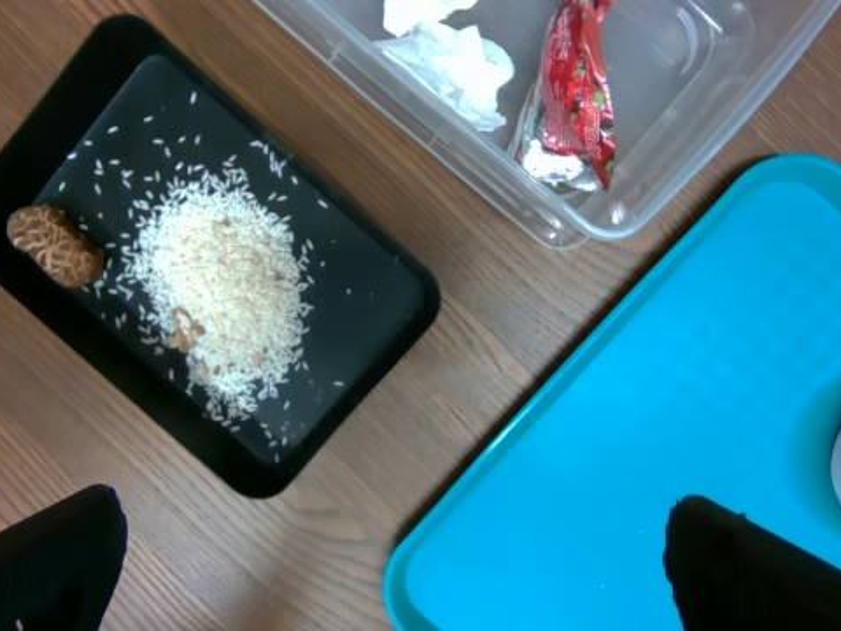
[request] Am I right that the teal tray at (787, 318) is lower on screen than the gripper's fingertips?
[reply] No.
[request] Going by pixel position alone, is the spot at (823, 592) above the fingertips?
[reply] No.
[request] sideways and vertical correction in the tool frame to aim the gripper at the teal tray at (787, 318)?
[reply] 25.6 centimetres right; 9.1 centimetres down.
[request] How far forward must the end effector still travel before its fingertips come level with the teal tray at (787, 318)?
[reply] 26.4 centimetres.
